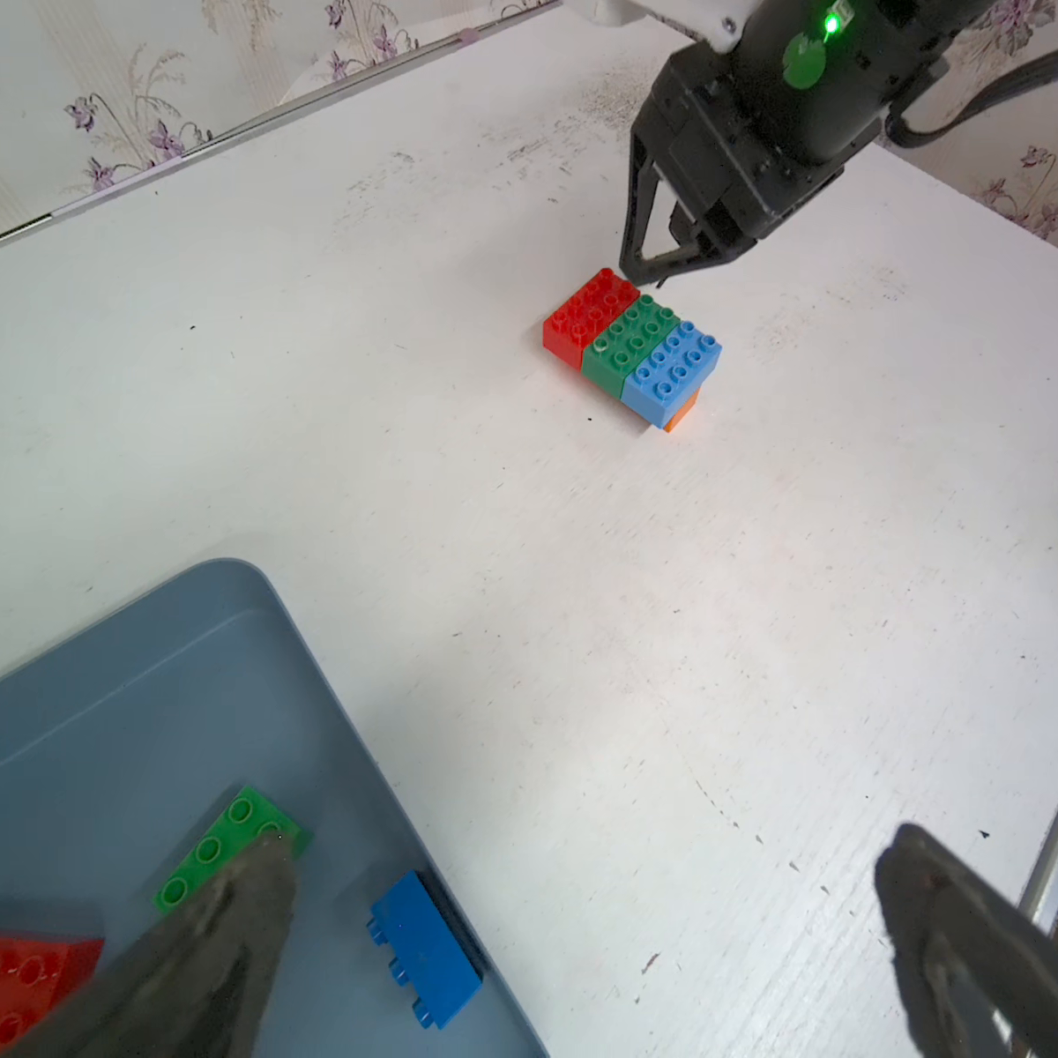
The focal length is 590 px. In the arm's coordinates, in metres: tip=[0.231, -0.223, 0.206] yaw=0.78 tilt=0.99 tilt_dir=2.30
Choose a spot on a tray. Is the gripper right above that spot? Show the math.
Tray: pixel (31, 732)
Spot straight below the gripper: (555, 874)
Gap right in the picture: about -0.243 m
Gap up in the picture: about 0.052 m
Picture right, in the arm's axes = (cos(yaw), sin(yaw)) = (cos(0.78), sin(0.78)) = (0.711, 0.703)
Picture up, in the arm's axes = (-sin(yaw), cos(yaw)) = (-0.703, 0.711)
Move = gap right * picture right + gap up * picture up = -0.243 * (0.711, 0.703) + 0.052 * (-0.703, 0.711) = (-0.209, -0.134) m
Goal = tip + move = (0.231, -0.223) + (-0.209, -0.134) = (0.022, -0.357) m
Length of the move = sqrt((-0.209)^2 + (-0.134)^2) = 0.248 m
Lined up (within 0.02 m)? 0.248 >= 0.02, so no
